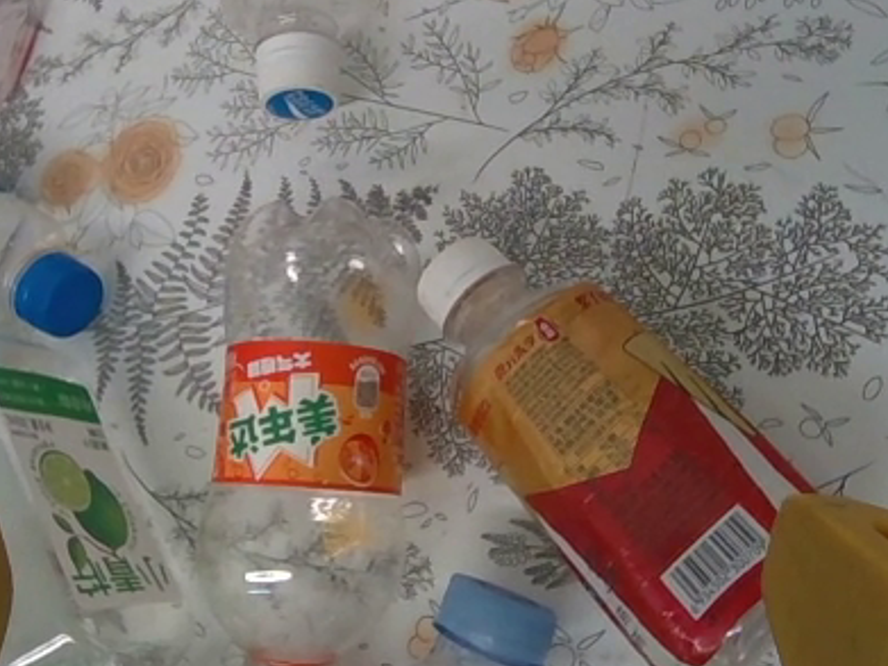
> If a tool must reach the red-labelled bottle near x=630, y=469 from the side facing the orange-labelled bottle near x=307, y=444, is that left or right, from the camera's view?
left
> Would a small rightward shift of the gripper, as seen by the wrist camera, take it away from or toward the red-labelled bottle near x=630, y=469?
toward
